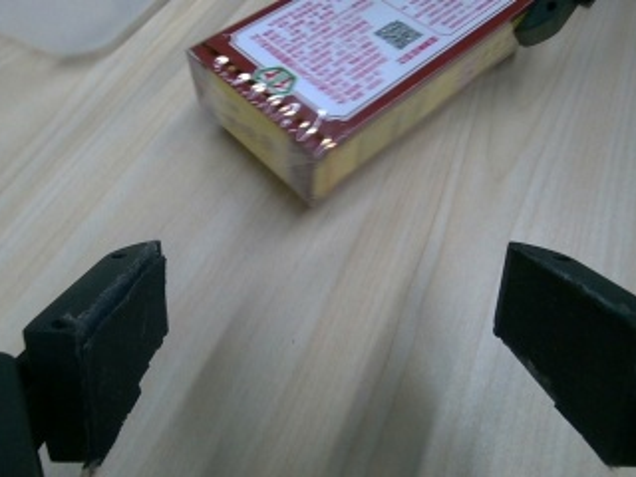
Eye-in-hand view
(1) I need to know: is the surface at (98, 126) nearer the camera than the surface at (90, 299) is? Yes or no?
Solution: no
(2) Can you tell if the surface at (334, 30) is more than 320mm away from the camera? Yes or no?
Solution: no
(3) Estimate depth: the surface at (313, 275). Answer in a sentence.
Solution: Seen from the camera, the surface at (313, 275) lies at a depth of 136mm.
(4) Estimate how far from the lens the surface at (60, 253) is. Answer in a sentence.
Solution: Seen from the camera, the surface at (60, 253) lies at a depth of 131mm.
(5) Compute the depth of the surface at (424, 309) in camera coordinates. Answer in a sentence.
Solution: The surface at (424, 309) has a depth from the camera of 134mm.
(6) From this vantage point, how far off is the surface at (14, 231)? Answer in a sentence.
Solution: In this image, the depth of the surface at (14, 231) is roughly 133mm.
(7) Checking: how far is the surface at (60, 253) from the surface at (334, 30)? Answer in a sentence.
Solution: Measured in 3D, the distance from the surface at (60, 253) to the surface at (334, 30) is 115mm.
